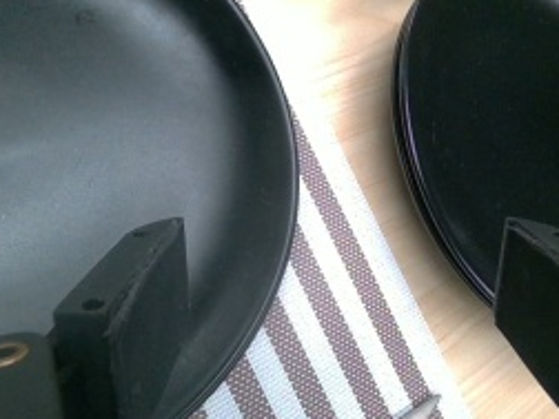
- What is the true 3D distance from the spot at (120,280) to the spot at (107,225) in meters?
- Roughly 0.102 metres.
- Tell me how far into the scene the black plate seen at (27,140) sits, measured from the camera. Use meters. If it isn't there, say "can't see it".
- Roughly 0.169 metres.
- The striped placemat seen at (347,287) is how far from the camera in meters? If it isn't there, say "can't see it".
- Roughly 0.210 metres.
